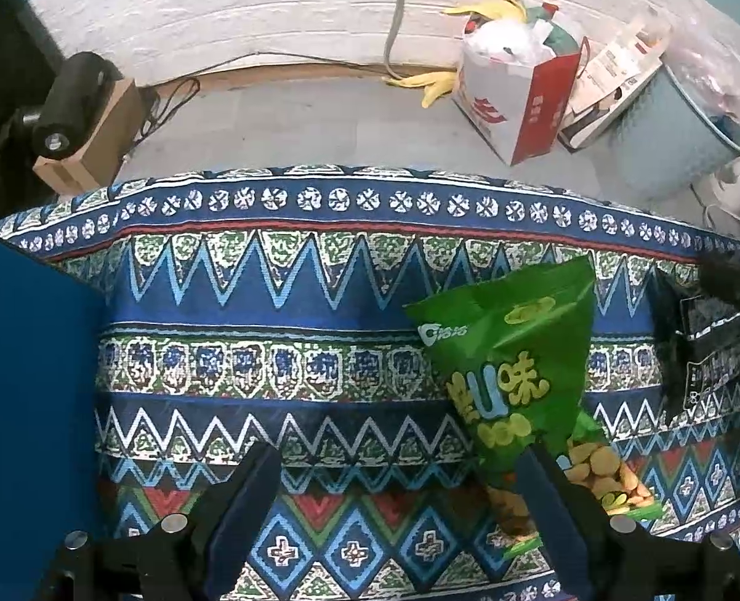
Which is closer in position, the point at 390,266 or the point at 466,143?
the point at 390,266

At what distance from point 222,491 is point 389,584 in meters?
0.116

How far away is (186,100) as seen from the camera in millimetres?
676

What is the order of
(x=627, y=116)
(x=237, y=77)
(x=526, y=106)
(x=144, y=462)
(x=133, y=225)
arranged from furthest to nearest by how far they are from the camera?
(x=237, y=77), (x=627, y=116), (x=526, y=106), (x=133, y=225), (x=144, y=462)

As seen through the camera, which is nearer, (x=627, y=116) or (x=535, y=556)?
(x=535, y=556)

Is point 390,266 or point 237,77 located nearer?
point 390,266

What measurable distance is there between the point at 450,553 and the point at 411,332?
11.0 cm

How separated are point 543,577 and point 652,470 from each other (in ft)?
0.305

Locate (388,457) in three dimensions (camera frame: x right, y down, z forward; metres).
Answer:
(0.008, 0.070, 0.159)

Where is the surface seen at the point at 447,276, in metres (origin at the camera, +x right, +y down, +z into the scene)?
(0.036, -0.012, 0.175)

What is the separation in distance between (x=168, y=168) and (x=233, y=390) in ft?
2.155

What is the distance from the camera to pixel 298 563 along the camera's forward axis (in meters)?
0.140

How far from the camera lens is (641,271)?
0.575ft

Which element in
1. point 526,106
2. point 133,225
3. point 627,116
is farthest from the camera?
point 627,116

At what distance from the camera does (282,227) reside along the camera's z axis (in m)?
0.170

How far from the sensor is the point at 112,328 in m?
0.150

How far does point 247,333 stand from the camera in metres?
0.163

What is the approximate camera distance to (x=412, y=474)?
6.24 inches

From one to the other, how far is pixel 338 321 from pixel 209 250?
70 millimetres

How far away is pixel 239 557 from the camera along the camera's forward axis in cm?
7.1

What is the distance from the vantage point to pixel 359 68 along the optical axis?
674 millimetres

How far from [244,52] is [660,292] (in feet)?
2.618

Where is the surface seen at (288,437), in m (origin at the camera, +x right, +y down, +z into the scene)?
(-0.037, 0.059, 0.156)
